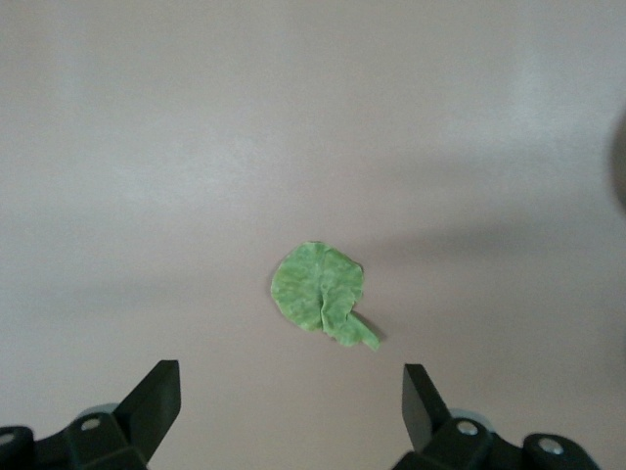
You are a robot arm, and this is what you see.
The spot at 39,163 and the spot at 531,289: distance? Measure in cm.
60.6 centimetres
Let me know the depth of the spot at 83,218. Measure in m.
0.457 metres
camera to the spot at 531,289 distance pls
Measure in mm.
449 millimetres
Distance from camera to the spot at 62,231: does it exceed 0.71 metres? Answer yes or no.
No
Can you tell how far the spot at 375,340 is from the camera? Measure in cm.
46.6 centimetres
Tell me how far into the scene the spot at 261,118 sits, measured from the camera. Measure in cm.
42.9 centimetres
